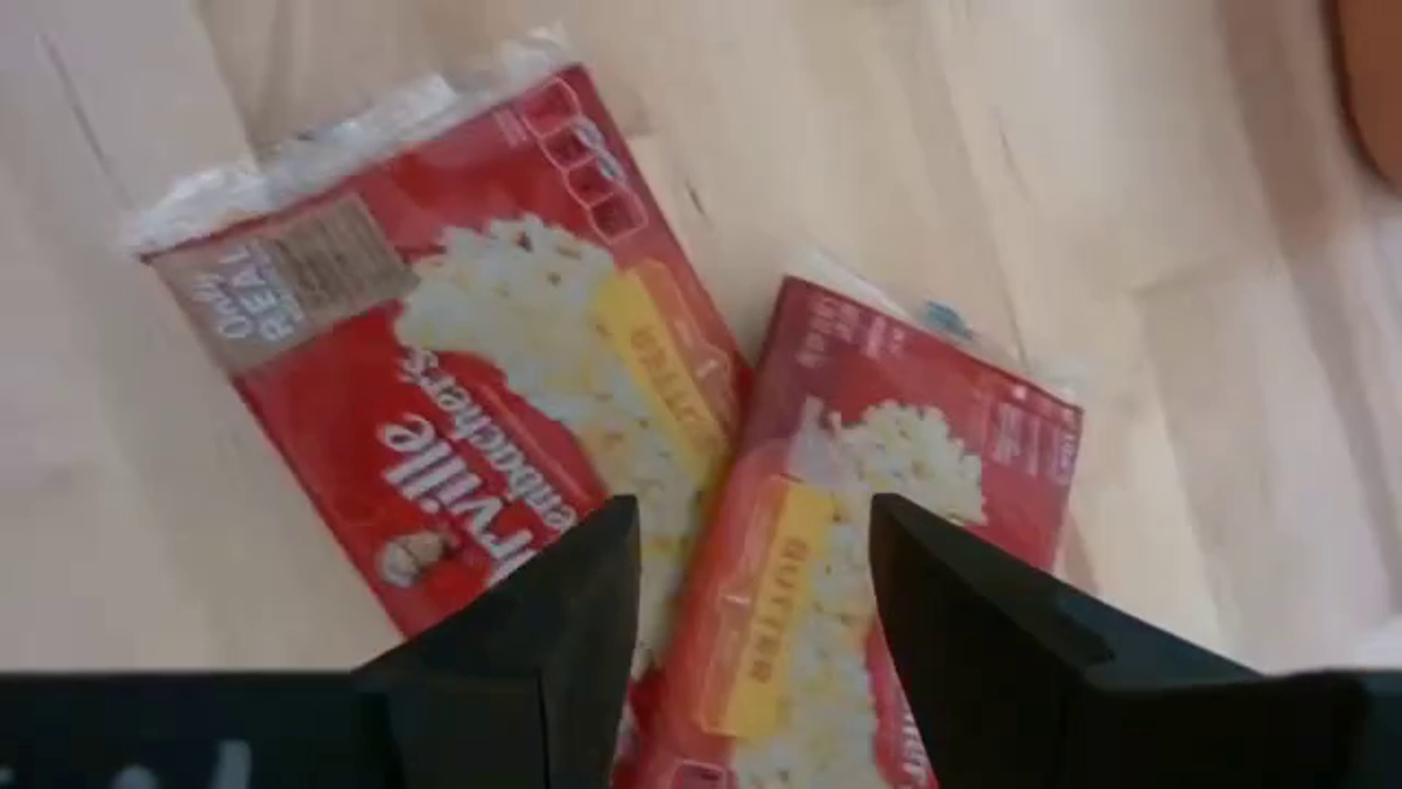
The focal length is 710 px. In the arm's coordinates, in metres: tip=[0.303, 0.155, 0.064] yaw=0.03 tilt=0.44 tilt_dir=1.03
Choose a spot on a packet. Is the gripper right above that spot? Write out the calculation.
Packet: pixel (426, 272)
Where the gripper would land: (668, 472)
Offset right in the image ≈ -0.058 m
Offset up in the image ≈ 0.047 m
Image right, in the arm's axes = (cos(yaw), sin(yaw)) = (cos(0.03), sin(0.03)) = (1.000, 0.030)
Image up, in the arm's axes = (-sin(yaw), cos(yaw)) = (-0.030, 1.000)
Move = offset right * image right + offset up * image up = -0.058 * (1.000, 0.030) + 0.047 * (-0.030, 1.000) = (-0.059, 0.045) m
Target = tip + move = (0.303, 0.155) + (-0.059, 0.045) = (0.244, 0.200) m
Length of the move = sqrt((-0.059)^2 + 0.045^2) = 0.074 m
Lined up (within 0.02 m)? 0.074 >= 0.02, so no
